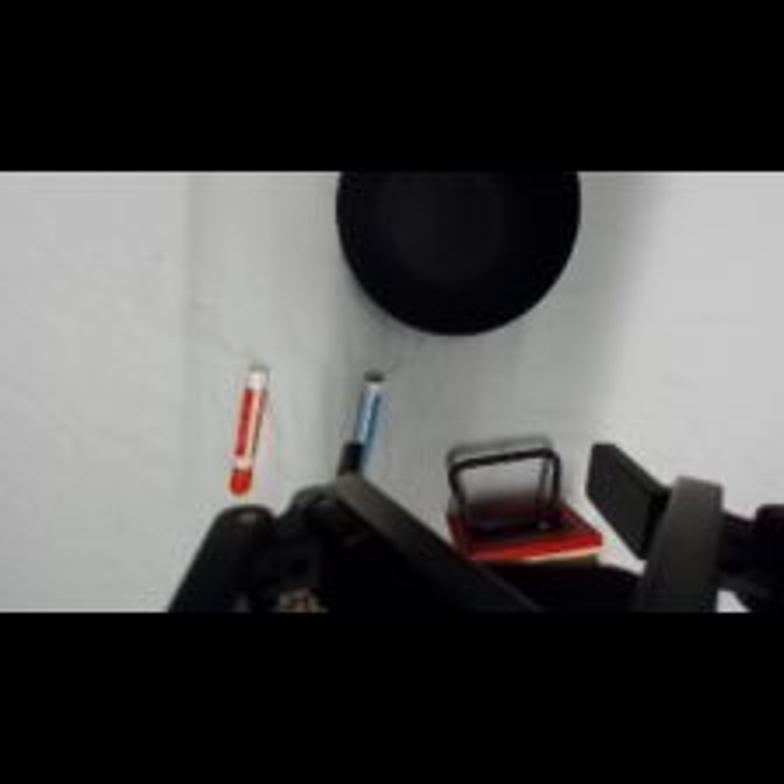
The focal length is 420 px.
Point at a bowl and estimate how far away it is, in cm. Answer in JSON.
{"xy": [460, 246], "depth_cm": 35.8}
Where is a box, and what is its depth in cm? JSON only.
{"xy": [519, 519], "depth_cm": 38.7}
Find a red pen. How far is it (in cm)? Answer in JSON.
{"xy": [250, 428], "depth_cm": 38.5}
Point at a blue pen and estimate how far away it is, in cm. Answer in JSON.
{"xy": [369, 421], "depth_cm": 38.1}
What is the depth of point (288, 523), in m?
0.11
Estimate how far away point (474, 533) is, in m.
0.39
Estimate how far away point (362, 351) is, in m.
0.38
